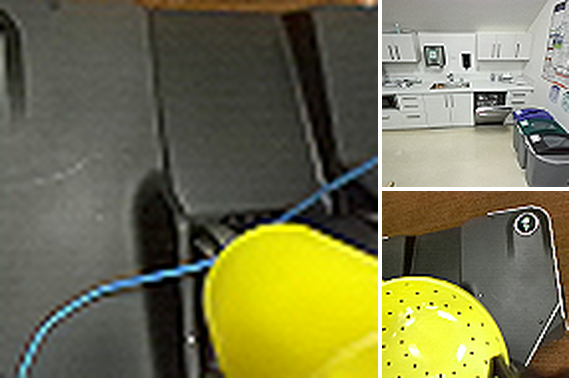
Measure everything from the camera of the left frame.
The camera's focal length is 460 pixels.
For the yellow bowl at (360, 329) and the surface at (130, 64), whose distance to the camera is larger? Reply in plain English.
Out of the yellow bowl at (360, 329) and the surface at (130, 64), the one further from the camera is the surface at (130, 64).
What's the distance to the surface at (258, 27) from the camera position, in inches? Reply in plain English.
Measured from the camera, the surface at (258, 27) is 21.9 in away.
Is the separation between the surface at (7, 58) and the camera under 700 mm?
Yes
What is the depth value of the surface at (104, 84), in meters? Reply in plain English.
The z-distance from the camera to the surface at (104, 84) is 0.439 m.
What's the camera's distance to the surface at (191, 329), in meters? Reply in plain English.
The distance between the lens and the surface at (191, 329) is 0.368 m.
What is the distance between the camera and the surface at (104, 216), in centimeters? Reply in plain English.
Along the camera's viewing axis, the surface at (104, 216) is 40.9 cm out.
